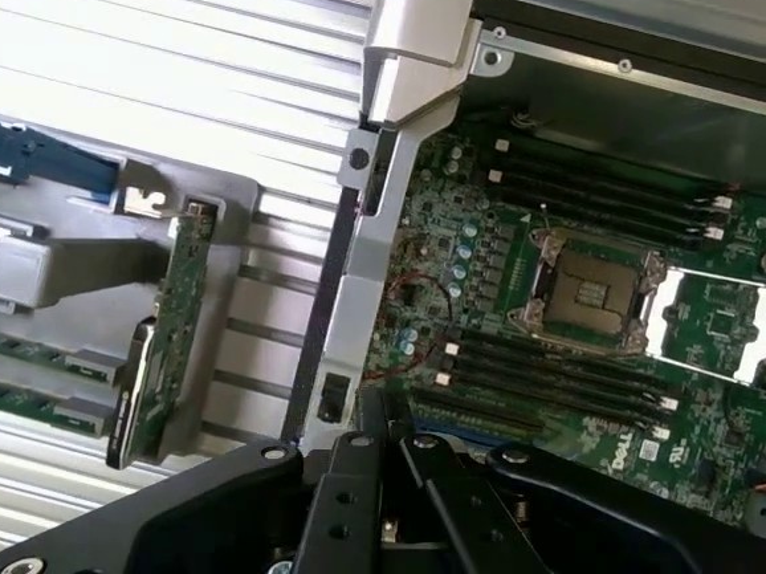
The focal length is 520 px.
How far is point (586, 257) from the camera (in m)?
0.348
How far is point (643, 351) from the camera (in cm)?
34.3
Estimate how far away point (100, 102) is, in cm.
37.8
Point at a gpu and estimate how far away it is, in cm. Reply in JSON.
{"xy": [172, 324], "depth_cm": 31.6}
